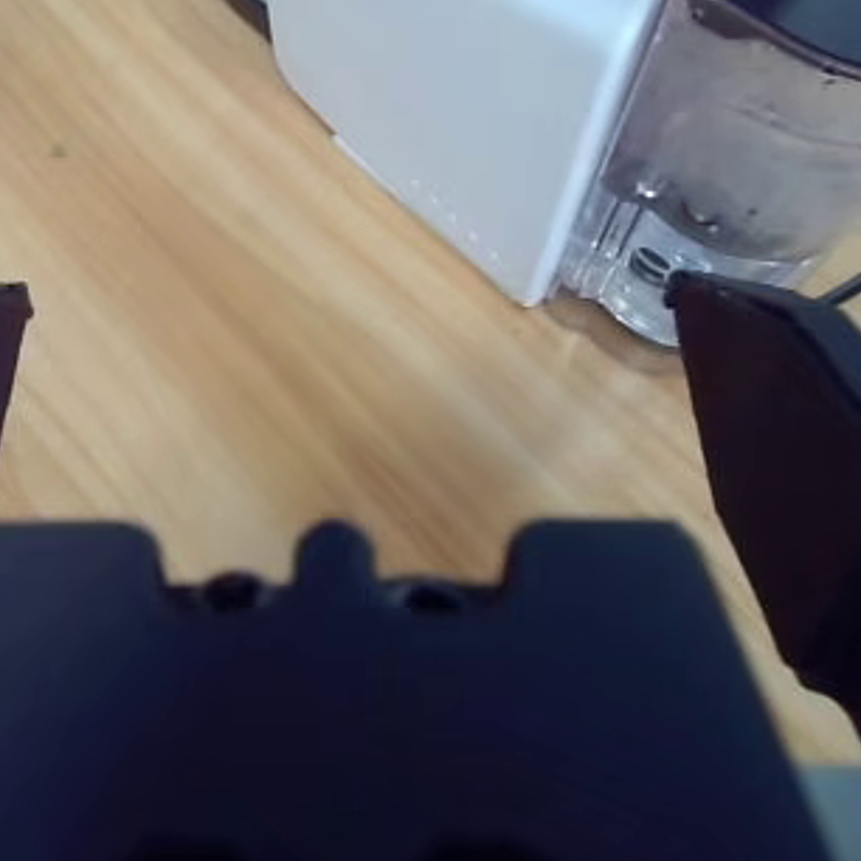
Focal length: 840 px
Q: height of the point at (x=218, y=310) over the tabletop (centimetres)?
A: It's 0.0 cm up.
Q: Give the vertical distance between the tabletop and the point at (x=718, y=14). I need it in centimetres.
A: It's 16.3 cm up.
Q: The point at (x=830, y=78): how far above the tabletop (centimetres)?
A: It's 16.3 cm up.
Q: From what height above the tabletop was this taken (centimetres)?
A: It's 30.5 cm up.
